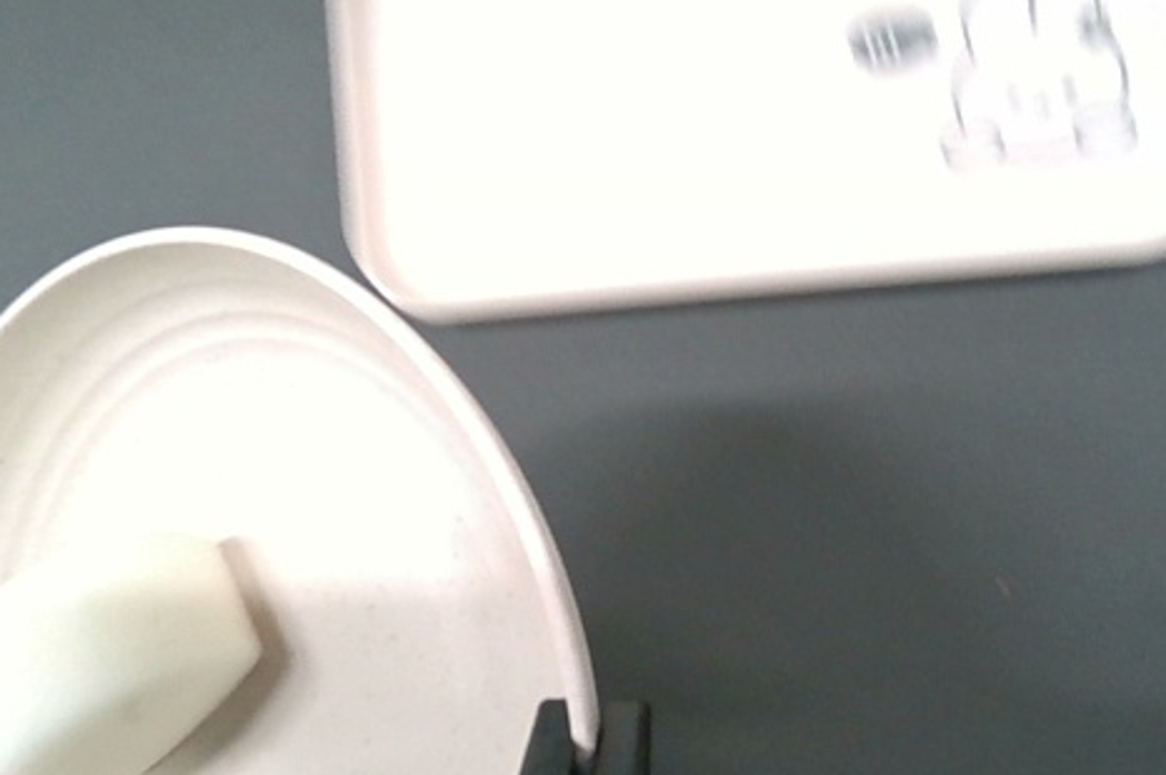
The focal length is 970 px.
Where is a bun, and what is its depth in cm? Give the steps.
Location: (93, 666)
Opposite edges: (57, 555), (144, 773)
Span in the image = sqrt((144 - 57)^2 + (773 - 555)^2) = 235 px
Real span ≈ 4.7 cm
Distance = focal length * real span / span in the image = 970 * 4.7 / 235 = 19.4 cm
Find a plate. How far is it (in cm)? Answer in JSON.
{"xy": [331, 403], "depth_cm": 18.6}
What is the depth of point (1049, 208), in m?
0.316
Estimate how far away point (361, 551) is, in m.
0.187
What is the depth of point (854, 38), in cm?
32.8
